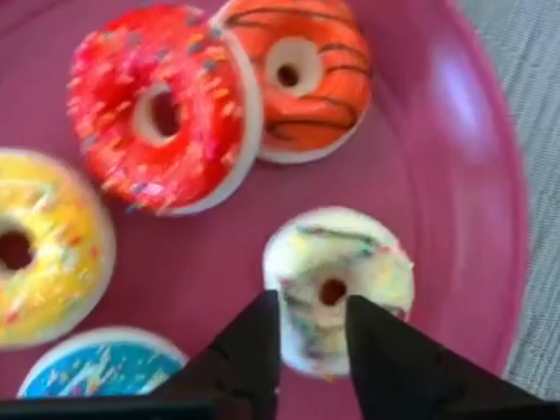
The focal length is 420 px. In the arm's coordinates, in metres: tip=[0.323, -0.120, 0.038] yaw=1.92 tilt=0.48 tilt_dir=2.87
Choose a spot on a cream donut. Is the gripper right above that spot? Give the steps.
Cream donut: pixel (335, 282)
Going straight down, the gripper lands at: (307, 306)
Gap right in the picture ≈ 0.009 m
Gap up in the picture ≈ 0.006 m
Picture right, in the arm's axes = (cos(yaw), sin(yaw)) = (cos(1.92), sin(1.92)) = (-0.342, 0.940)
Picture up, in the arm's axes = (-sin(yaw), cos(yaw)) = (-0.940, -0.342)
Move = gap right × picture right + gap up × picture up = 0.009 × (-0.342, 0.940) + 0.006 × (-0.940, -0.342) = (-0.009, 0.006) m
New position = tip + move = (0.323, -0.120) + (-0.009, 0.006) = (0.314, -0.114) m
Distance to move = √((-0.009)² + 0.006²) = 0.011 m
Lined up (within 0.02 m)? 0.011 < 0.02, so yes
